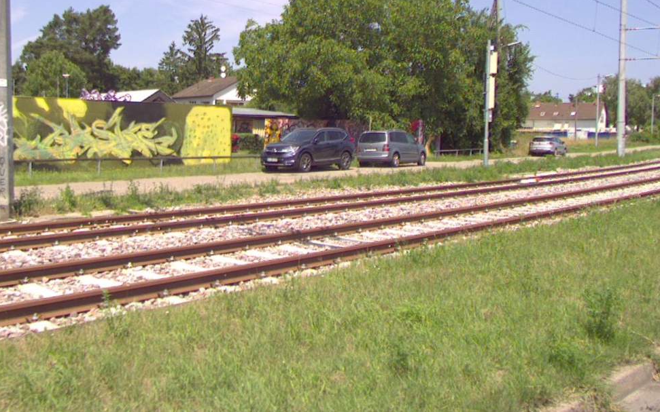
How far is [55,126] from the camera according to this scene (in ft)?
89.5

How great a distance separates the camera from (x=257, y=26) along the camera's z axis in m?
47.4

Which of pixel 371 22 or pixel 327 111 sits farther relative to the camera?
pixel 327 111

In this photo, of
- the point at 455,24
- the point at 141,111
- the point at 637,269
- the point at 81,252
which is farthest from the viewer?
the point at 455,24

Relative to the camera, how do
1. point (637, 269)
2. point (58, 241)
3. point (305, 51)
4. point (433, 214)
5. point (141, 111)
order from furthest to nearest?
1. point (305, 51)
2. point (141, 111)
3. point (433, 214)
4. point (58, 241)
5. point (637, 269)

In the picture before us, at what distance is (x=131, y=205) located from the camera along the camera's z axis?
12732 millimetres

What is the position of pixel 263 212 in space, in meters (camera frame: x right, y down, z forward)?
(-1.17, 0.11, 11.84)

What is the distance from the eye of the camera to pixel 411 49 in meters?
43.6

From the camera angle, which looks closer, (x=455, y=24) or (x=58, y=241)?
(x=58, y=241)

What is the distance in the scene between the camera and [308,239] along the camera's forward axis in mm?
9908

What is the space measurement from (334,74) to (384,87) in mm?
4102

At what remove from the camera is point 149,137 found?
31.2 meters

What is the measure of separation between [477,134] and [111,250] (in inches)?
1647

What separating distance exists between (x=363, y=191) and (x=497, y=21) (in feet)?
107

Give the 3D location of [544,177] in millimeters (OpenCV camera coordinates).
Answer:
(7177, -1001, 24888)

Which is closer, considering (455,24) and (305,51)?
(305,51)

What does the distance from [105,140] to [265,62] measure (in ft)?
69.5

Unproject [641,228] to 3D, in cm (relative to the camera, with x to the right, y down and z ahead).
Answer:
(397, 24, 973)

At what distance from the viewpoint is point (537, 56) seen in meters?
48.1

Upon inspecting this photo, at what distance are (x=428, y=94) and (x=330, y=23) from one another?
301 inches

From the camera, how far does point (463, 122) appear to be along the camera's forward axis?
46464 millimetres

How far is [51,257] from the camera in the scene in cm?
777

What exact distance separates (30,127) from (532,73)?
112 ft
